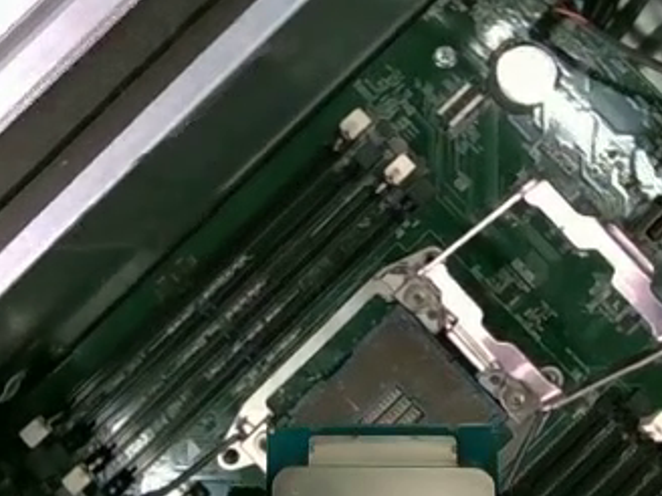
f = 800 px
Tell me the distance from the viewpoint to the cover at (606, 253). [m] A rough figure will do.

0.22 meters.

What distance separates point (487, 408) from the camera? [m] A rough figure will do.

Approximately 0.27 meters.

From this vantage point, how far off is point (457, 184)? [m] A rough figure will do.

0.27 meters.

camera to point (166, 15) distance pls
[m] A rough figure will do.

It's 0.12 meters away.

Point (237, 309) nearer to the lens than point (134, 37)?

no

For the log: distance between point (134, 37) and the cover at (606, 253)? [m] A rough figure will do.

About 0.15 meters.

